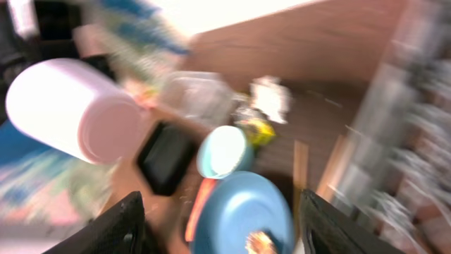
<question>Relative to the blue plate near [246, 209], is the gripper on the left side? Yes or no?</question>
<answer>Yes.</answer>
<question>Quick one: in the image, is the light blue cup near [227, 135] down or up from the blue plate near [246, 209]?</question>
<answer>up</answer>
